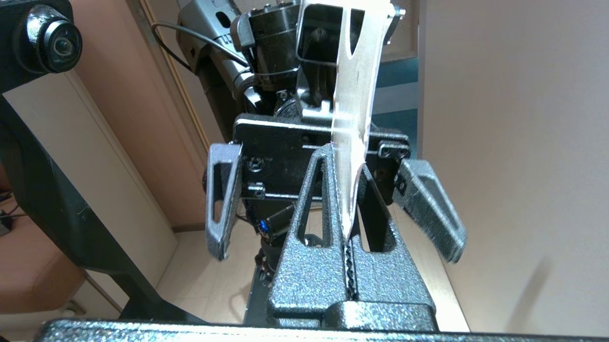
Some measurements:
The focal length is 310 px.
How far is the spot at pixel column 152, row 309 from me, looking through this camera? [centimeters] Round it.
22 centimeters from the camera.
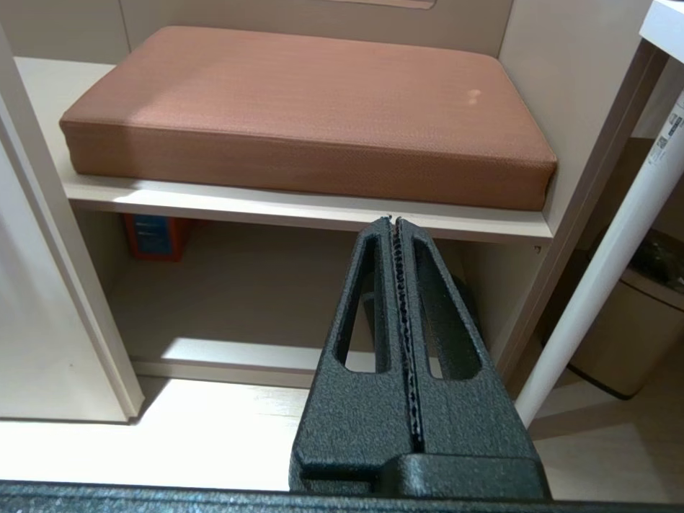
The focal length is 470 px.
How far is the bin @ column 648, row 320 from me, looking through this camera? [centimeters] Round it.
82 centimeters from the camera.
